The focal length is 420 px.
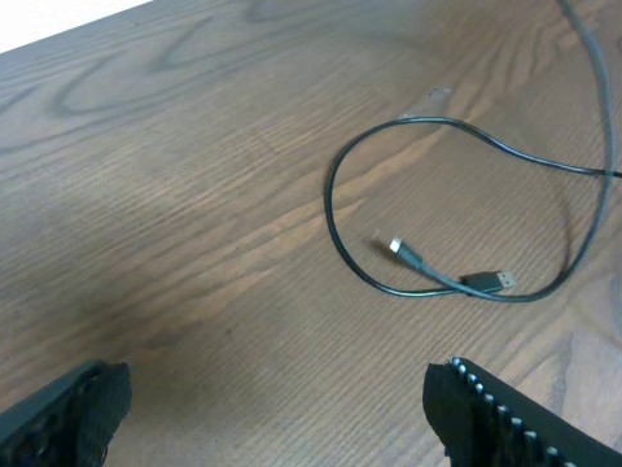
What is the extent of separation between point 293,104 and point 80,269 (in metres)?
0.244

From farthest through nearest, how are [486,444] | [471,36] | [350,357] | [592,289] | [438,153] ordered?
[471,36] → [438,153] → [592,289] → [350,357] → [486,444]

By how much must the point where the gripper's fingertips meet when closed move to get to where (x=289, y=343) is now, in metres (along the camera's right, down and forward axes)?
(-0.007, 0.041, 0.193)

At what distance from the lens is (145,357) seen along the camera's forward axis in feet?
0.875

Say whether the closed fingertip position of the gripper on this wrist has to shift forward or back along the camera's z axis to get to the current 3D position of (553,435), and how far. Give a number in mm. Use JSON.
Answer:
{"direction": "back", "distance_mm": 30}

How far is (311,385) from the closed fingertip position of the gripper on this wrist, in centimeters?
19.2

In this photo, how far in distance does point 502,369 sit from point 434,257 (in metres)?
0.093

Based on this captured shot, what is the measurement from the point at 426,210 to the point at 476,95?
176mm

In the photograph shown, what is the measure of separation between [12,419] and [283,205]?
0.289 metres

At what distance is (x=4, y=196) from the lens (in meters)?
0.311

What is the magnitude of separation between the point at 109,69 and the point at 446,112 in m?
0.341

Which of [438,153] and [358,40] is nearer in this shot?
[438,153]

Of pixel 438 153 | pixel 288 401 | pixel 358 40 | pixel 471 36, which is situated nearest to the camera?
pixel 288 401

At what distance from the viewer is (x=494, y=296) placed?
12.95 inches

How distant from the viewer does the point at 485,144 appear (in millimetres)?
421

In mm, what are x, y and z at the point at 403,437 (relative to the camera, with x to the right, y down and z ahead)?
(58, 128, 268)

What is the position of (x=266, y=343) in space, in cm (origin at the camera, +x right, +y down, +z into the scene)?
(-3.1, 7.4, 28.5)

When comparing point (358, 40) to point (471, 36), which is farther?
point (471, 36)

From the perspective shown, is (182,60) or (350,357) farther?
(182,60)

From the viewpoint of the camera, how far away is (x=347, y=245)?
0.335 metres

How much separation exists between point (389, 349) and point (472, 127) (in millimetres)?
251

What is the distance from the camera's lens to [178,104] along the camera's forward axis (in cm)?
39.0

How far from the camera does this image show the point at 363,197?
1.190ft

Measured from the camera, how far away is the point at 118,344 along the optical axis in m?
0.268

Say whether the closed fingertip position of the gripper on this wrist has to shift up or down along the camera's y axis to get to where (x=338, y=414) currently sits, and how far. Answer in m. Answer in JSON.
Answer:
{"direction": "down", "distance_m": 0.081}

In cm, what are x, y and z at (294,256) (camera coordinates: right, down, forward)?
(-1.3, 1.7, 32.4)

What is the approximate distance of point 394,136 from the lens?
0.408 m
